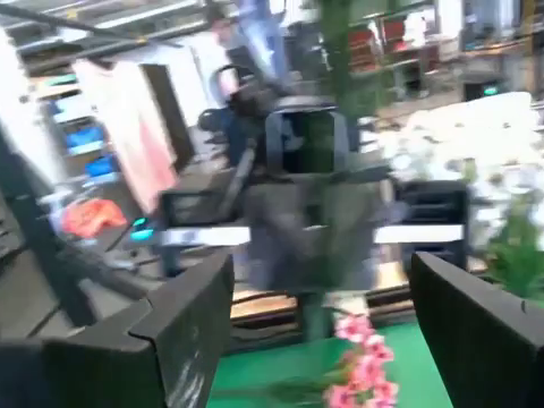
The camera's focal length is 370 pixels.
How far away does pixel column 41, row 146 sit from the point where this was shot, in m? Tell me briefly.
Answer:
The range from the camera to pixel column 41, row 146 is 4.11 metres.
How far away does pixel column 18, row 166 sit from the point where this was shot, in m? Tell me briefly.
Answer:
The range from the camera to pixel column 18, row 166 is 0.52 metres.
How far away does pixel column 180, row 198 sit from the point where this was shot, in m? Tell me briefly.
Answer:
The range from the camera to pixel column 180, row 198 is 0.23 metres.
